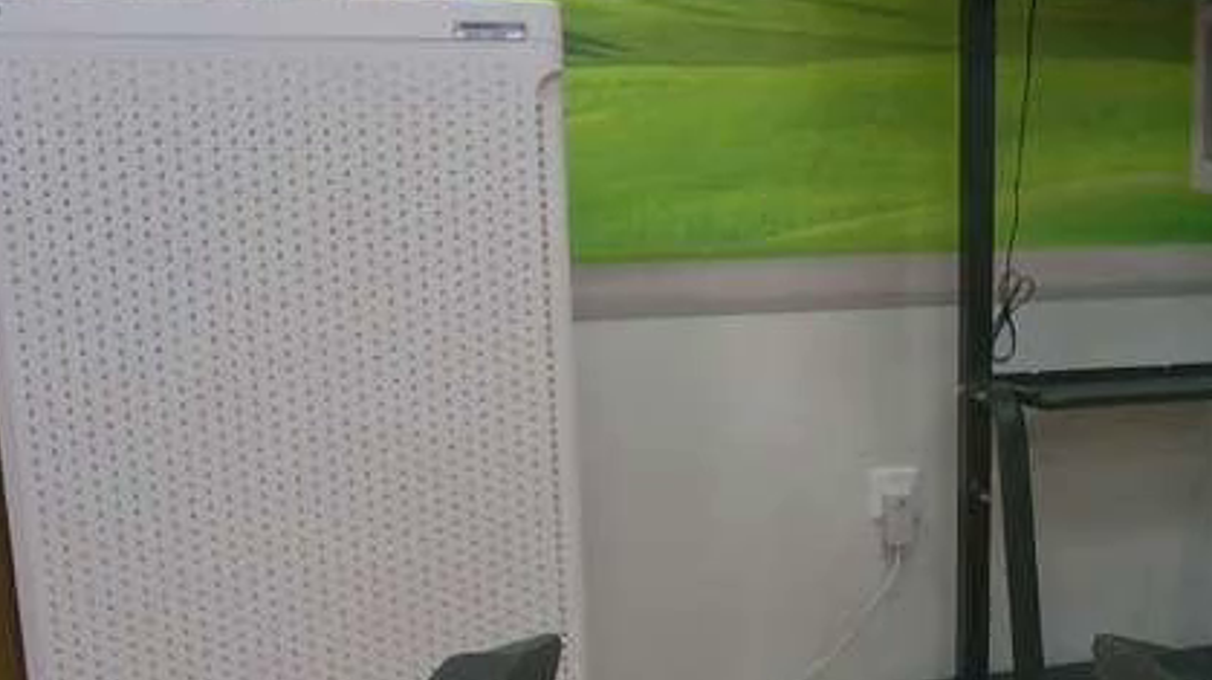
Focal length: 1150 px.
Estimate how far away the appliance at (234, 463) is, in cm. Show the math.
Real size ≈ 54.3 cm
Edge pixels: (7, 491), (572, 423)
Size in the image = √((572 - 7)² + (491 - 423)²) = 569 px
Distance = focal length × real size / size in the image = 1150 × 54.3 / 569 = 109.7 cm
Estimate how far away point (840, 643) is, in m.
1.85
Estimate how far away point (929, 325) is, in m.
1.80
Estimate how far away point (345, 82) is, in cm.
109.7
